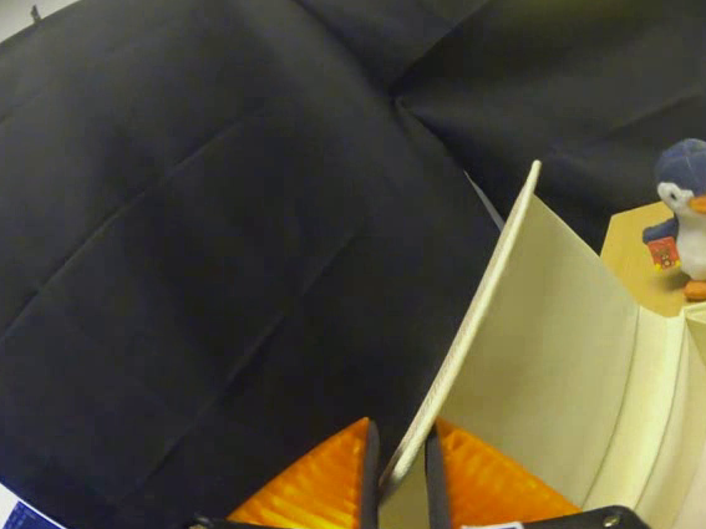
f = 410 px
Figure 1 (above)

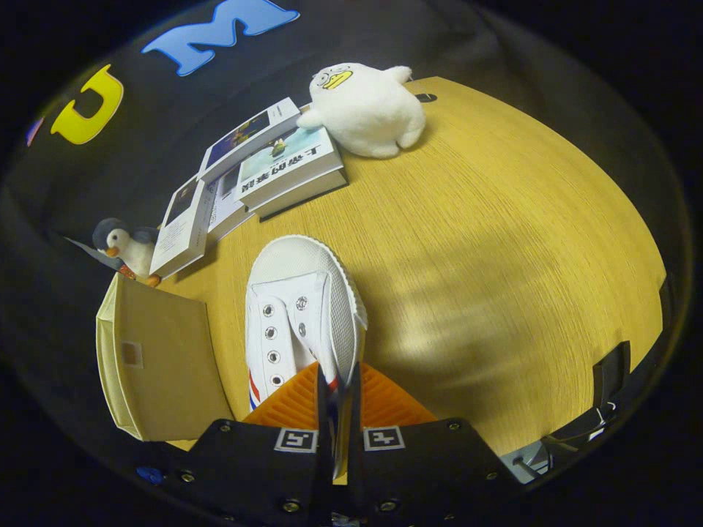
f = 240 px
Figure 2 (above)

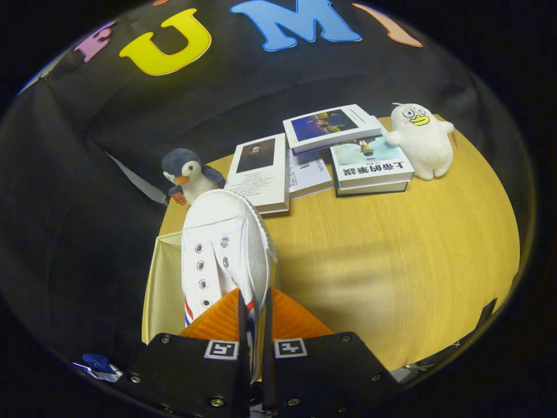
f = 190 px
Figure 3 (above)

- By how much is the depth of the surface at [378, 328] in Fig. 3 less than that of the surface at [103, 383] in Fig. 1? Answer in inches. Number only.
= 10.1
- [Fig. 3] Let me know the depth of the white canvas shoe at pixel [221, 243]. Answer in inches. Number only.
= 5.7
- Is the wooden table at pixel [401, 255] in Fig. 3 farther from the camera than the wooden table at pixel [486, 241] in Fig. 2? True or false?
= true
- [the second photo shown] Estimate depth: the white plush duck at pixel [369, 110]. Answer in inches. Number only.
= 10.0
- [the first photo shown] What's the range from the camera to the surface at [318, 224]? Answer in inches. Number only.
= 28.9
